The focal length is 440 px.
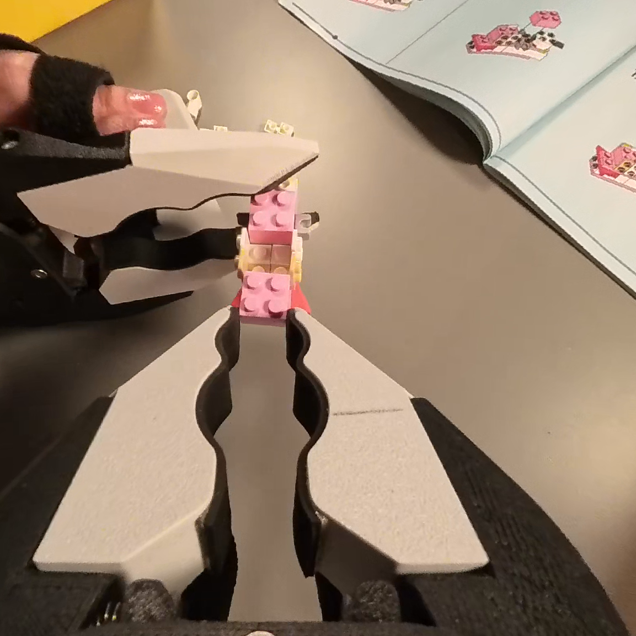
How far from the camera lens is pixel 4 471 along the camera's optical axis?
0.200 meters

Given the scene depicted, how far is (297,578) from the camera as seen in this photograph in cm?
19.1

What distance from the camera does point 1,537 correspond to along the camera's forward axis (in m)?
0.060

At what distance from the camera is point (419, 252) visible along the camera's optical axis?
0.247 meters

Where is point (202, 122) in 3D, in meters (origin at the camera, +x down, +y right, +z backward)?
(-0.118, -0.073, -0.273)

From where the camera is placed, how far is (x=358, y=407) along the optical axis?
0.093 meters

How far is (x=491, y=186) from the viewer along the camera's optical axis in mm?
262

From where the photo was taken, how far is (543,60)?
26.0 cm

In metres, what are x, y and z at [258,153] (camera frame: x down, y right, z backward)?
(-0.055, -0.021, -0.153)

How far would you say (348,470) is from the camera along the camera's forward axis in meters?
0.078

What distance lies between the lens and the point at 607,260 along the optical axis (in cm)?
24.6

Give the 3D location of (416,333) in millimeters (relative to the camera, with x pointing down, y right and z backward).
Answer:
(9, 47, -232)

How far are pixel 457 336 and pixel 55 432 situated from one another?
20.9 centimetres
